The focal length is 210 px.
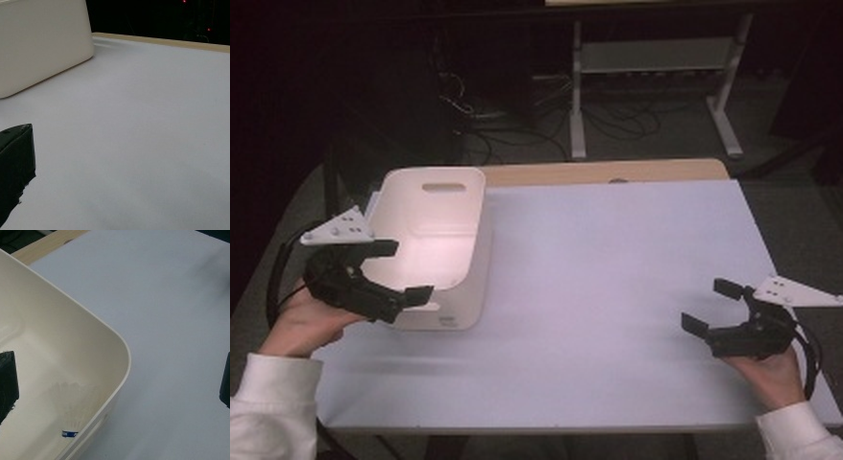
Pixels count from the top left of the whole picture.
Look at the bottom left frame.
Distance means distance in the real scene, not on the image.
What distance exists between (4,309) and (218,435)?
0.363m

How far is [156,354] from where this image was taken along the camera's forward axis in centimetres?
35.3

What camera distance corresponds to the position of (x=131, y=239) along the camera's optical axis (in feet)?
1.784

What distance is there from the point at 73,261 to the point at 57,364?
28.3cm

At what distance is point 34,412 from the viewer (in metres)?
0.276

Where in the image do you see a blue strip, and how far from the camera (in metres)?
[69,433], 0.266 metres

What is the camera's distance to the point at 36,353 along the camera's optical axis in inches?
12.84

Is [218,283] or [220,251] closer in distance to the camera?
[218,283]

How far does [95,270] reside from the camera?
1.542ft

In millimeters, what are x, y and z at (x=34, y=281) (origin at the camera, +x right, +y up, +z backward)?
(-89, 71, -224)

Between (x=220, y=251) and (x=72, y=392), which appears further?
(x=220, y=251)

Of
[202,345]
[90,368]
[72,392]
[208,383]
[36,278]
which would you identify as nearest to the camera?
[36,278]

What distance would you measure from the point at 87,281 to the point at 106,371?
0.273 m

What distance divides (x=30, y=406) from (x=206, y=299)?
38.7 centimetres

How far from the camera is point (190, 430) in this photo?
0.287m

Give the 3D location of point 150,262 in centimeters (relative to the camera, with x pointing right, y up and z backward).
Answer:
(8.2, 19.7, -49.9)

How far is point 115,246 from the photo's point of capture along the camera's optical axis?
52.7 cm

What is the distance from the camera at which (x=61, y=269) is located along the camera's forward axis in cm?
46.4
